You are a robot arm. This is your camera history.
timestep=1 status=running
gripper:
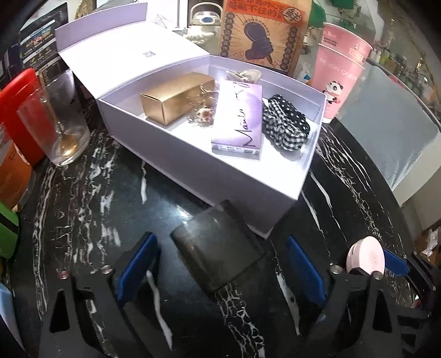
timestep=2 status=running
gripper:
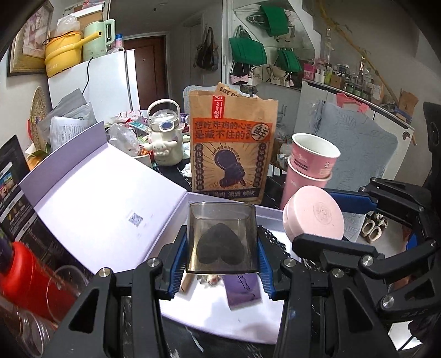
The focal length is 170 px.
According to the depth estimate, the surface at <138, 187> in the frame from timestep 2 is 11.0 in from the camera.
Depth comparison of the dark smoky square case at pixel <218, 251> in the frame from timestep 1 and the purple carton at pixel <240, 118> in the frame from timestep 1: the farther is the purple carton.
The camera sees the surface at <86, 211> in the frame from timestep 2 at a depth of 8.1 in.
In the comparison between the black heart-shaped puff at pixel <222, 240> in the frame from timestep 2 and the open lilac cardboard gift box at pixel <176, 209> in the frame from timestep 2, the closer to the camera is the black heart-shaped puff.
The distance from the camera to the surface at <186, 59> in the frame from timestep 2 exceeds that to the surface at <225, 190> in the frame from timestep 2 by 75.1 in.
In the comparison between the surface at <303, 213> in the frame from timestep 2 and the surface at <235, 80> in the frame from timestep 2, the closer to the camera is the surface at <303, 213> in the frame from timestep 2.
